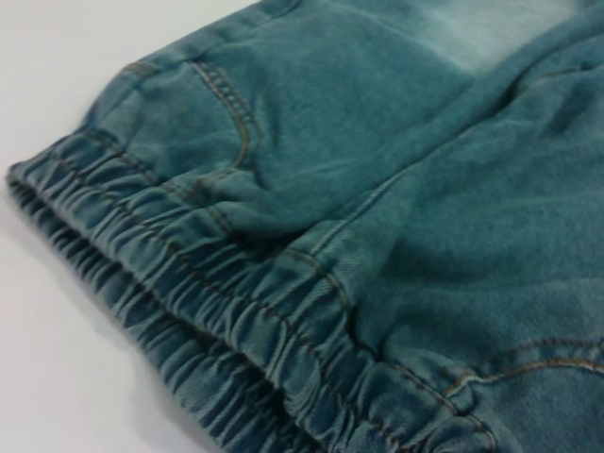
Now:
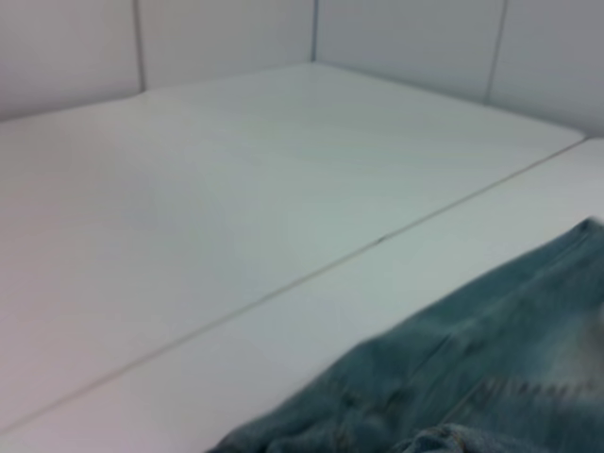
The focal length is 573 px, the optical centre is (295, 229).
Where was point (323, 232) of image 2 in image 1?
out of view
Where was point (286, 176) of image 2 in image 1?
out of view
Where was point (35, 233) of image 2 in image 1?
out of view
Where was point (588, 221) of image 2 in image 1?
out of view
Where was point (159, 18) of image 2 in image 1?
out of view
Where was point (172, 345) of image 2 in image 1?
out of view
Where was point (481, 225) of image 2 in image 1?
out of view
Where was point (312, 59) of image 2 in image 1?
out of view
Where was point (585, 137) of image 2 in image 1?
out of view
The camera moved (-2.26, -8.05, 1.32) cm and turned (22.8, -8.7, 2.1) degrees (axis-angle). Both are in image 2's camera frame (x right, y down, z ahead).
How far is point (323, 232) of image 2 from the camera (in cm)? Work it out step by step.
In image 1: out of view, so can't triangulate
Depth: about 54.1 cm
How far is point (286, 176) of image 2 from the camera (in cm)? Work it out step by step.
In image 1: out of view, so can't triangulate
Depth: about 65.6 cm
